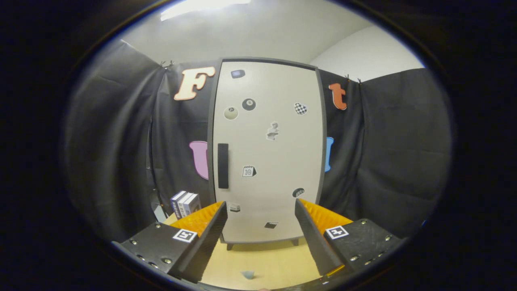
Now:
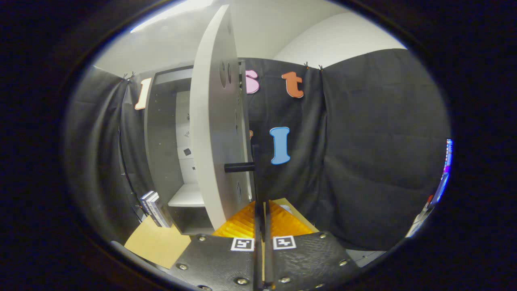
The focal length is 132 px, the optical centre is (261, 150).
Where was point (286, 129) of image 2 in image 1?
[331, 139]
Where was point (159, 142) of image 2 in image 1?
hidden
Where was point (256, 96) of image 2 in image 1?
hidden
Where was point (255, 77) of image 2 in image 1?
hidden
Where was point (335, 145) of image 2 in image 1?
[370, 158]
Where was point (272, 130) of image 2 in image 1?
hidden
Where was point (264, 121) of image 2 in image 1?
hidden
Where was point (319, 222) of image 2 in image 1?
hidden
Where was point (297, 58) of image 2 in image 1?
[336, 71]
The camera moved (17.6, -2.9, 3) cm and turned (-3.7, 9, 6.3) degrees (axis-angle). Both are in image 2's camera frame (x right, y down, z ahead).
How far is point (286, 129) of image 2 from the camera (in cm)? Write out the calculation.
Same point in image 1: (331, 139)
Lens distortion: too large to triangulate
Depth by eye ≈ 90.2 cm
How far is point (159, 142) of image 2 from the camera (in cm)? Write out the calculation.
Same point in image 1: hidden, so can't triangulate
Depth by eye ≈ 41.4 cm
